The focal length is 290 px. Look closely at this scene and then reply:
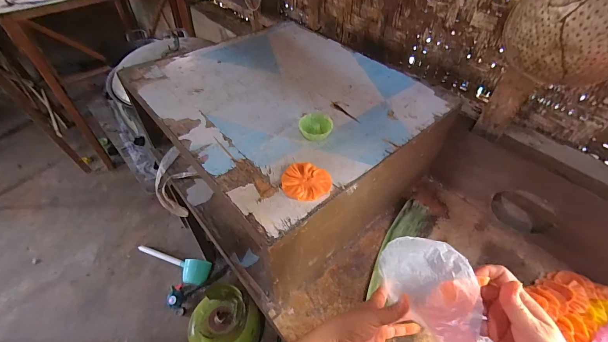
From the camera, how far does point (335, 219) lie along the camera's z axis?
0.496 meters

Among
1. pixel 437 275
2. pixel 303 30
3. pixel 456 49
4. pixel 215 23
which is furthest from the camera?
pixel 215 23

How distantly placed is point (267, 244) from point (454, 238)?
19.09 inches

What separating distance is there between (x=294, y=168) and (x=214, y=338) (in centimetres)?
81.8

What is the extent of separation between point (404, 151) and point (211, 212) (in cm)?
46.1

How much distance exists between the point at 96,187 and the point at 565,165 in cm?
208.4

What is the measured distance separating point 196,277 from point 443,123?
3.924 feet

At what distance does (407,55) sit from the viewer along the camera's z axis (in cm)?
87.8

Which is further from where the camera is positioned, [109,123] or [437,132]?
[109,123]

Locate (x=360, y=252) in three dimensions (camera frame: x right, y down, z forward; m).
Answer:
(0.126, 0.181, 0.640)

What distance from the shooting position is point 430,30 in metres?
0.786

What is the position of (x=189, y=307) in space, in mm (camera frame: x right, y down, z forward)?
(-494, 586, 1247)

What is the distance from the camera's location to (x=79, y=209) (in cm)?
149.2

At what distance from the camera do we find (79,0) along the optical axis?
49.19 inches

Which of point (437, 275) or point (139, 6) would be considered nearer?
point (437, 275)

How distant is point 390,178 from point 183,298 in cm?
108.1

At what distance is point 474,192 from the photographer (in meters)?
0.716

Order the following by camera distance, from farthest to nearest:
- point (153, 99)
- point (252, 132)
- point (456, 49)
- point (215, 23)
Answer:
point (215, 23)
point (456, 49)
point (153, 99)
point (252, 132)

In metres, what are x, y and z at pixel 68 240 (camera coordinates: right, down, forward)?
(-1.179, 0.348, 1.437)

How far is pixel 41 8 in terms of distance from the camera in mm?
1194

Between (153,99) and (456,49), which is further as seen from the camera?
(456,49)

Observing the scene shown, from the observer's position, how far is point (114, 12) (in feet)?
6.776

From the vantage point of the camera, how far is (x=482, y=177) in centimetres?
68.3
